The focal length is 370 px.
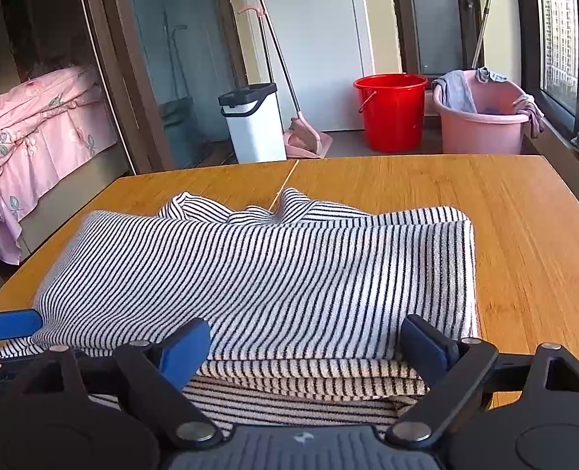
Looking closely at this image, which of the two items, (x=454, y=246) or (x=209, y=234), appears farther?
(x=209, y=234)

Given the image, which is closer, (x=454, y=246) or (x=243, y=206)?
(x=454, y=246)

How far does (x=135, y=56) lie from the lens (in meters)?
1.083

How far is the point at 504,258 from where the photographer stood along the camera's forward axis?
20.9 centimetres

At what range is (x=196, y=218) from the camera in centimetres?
23.0

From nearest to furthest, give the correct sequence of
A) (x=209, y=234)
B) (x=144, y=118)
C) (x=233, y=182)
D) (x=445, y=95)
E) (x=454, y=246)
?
(x=454, y=246) < (x=209, y=234) < (x=233, y=182) < (x=144, y=118) < (x=445, y=95)

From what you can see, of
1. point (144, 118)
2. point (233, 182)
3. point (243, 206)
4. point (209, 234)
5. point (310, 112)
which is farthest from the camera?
point (310, 112)

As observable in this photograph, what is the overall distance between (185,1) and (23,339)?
1.920m

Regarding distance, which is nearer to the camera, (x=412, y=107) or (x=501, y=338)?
(x=501, y=338)

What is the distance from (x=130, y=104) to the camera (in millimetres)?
1161

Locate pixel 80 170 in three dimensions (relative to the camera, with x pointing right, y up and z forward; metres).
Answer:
(-1.020, 0.314, 1.549)

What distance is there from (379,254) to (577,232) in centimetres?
18.0

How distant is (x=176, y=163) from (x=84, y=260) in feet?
4.489

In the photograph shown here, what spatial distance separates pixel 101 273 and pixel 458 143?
136.0 cm

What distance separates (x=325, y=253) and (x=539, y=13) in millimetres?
1834

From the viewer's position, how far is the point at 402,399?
12.4 centimetres

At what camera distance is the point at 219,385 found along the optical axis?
14.4 cm

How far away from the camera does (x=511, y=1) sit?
4.099 ft

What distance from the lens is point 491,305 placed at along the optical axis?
18.2 centimetres

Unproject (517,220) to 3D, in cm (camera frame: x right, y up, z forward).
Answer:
(17.2, 1.1, 23.7)

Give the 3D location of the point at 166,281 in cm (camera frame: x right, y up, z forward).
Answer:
(-6.1, -2.3, 17.3)

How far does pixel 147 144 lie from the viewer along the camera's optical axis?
1245 millimetres

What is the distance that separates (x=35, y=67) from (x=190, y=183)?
12.584ft
